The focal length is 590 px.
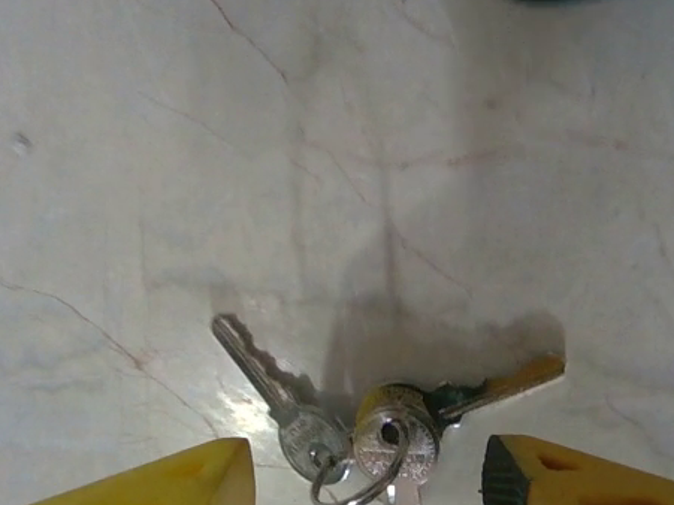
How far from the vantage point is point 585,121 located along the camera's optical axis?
0.319 ft

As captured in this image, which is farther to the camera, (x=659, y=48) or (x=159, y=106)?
(x=159, y=106)

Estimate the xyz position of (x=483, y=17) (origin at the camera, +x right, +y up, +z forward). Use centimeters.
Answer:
(2.5, 4.1, 10.0)

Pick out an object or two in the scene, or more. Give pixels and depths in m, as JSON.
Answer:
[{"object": "keys", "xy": [371, 444], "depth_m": 0.110}, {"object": "table", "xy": [115, 114], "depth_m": 0.123}]

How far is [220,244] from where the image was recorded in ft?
0.39

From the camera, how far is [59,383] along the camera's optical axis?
13.4 centimetres

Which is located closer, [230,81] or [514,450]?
[514,450]

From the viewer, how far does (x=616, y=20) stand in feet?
0.31

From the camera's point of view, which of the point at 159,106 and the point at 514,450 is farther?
the point at 159,106

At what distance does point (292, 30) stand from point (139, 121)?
37 mm

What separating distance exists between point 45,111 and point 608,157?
0.11 m

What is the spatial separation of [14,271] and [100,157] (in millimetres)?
35

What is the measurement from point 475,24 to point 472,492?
3.35 inches

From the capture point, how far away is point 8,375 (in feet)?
0.45

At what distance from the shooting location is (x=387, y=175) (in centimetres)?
10.8

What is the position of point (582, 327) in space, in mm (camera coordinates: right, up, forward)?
(43, -13, 101)

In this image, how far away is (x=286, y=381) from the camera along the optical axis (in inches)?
4.64

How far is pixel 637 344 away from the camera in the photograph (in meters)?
0.10
